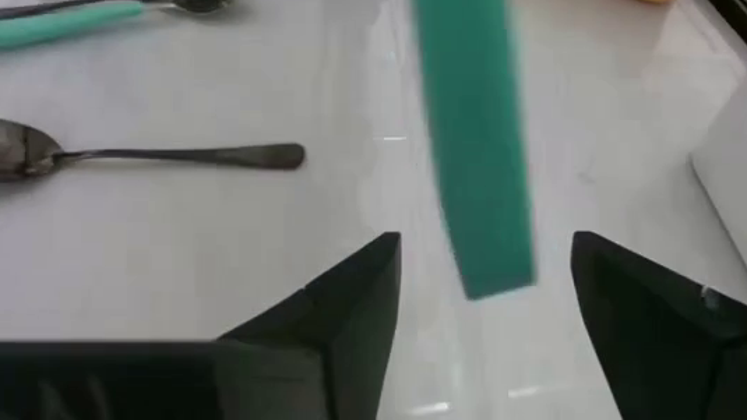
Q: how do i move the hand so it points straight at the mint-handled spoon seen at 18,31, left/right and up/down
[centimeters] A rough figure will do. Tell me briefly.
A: 30 centimeters to the left and 4 centimeters up should do it.
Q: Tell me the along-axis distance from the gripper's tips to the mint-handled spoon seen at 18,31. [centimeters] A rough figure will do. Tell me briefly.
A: It's 22 centimeters.
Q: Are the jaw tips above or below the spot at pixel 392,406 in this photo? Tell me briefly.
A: In the photo, the jaw tips are above the spot at pixel 392,406.
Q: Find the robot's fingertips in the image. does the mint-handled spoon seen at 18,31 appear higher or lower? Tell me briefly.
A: The mint-handled spoon seen at 18,31 is higher in the image.
